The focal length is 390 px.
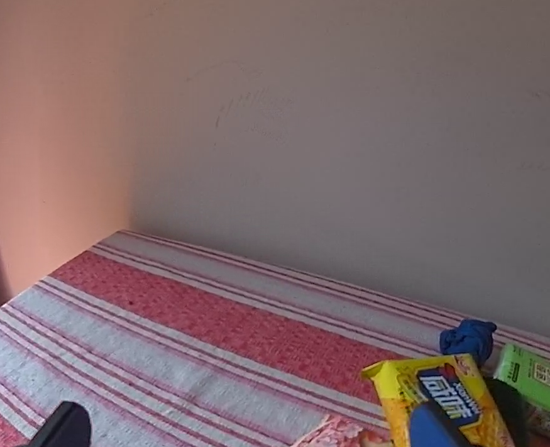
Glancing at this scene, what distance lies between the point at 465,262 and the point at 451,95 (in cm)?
13.5

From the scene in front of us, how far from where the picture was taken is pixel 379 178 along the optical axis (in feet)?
0.984

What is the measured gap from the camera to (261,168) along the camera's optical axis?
1.095 ft

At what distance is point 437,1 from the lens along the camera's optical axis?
236 millimetres

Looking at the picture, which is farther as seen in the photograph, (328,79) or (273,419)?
(328,79)

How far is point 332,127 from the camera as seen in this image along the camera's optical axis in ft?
0.985

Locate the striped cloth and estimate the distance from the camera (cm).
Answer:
[134,369], 20.7 cm

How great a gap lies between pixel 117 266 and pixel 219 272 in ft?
0.298

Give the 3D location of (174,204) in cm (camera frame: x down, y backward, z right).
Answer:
(-2.1, -37.9, -10.0)

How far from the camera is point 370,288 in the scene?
33.3 cm

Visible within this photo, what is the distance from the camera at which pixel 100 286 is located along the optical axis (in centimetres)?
28.5

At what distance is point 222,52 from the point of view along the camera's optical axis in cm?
30.8

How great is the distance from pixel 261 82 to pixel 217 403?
24.5 cm

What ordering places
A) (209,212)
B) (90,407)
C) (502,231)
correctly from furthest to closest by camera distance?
(209,212), (502,231), (90,407)

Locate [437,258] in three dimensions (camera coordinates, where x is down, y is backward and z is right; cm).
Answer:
(2.5, -30.2, 13.6)

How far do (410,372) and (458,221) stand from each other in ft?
0.555

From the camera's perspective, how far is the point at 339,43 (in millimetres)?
275
